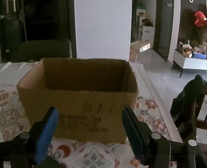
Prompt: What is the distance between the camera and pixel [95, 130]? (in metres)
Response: Approx. 0.27 m

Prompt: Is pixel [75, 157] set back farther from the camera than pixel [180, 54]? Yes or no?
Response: No

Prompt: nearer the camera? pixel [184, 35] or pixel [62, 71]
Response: Pixel [62, 71]

